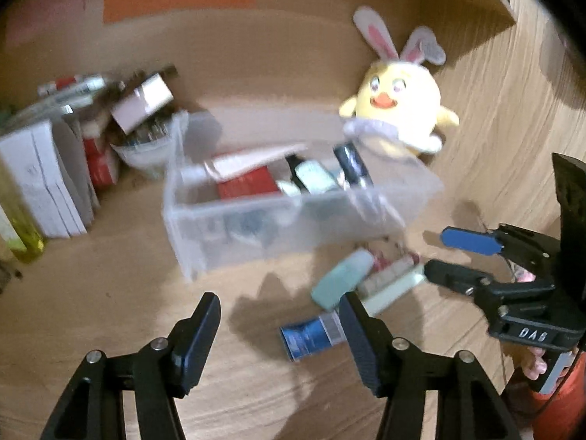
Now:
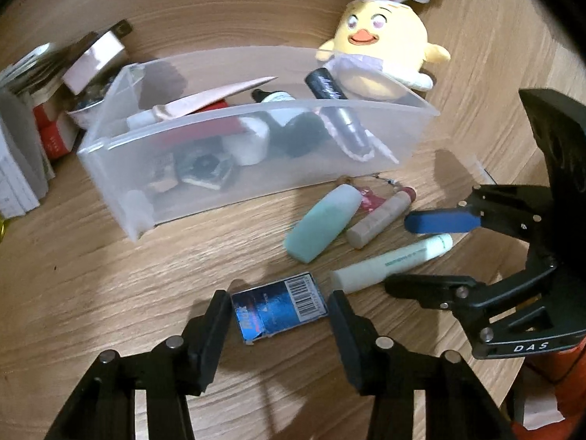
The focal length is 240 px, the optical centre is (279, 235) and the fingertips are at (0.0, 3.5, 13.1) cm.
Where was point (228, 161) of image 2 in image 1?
[268, 223]
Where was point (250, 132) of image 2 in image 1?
[288, 201]
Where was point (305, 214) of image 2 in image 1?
[328, 271]
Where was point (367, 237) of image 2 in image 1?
[374, 293]
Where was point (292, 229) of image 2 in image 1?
[318, 283]
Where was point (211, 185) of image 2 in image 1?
[255, 242]
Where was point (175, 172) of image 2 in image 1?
[224, 227]
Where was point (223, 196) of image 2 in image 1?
[264, 251]
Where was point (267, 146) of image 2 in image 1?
[300, 211]
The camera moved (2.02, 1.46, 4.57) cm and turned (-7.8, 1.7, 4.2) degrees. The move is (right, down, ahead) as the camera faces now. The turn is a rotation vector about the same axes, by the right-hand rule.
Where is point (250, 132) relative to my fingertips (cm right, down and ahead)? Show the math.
Match in image 1: (288, 201)
Lens distortion: too large to triangulate
Depth ≈ 11.8 cm
Right of the camera ≈ -1.5 cm
Down from the camera ≈ -5.5 cm
Offset = (right, down, depth) - fingertips = (-1.5, -5.5, 11.8) - (0.0, 3.5, 13.1) = (-1.5, -9.0, -1.3) cm
Would the fingertips close on that exact spot? no
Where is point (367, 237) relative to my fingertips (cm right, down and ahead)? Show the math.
Match in image 1: (374, 293)
Lens distortion: too large to triangulate
Depth ≈ 14.7 cm
Right of the camera ≈ 5.6 cm
Down from the camera ≈ 0.1 cm
Offset = (right, down, depth) - fingertips = (5.6, 0.1, 14.7) - (0.0, 3.5, 13.1) = (5.6, -3.4, 1.6) cm
Would the fingertips close on that exact spot? no
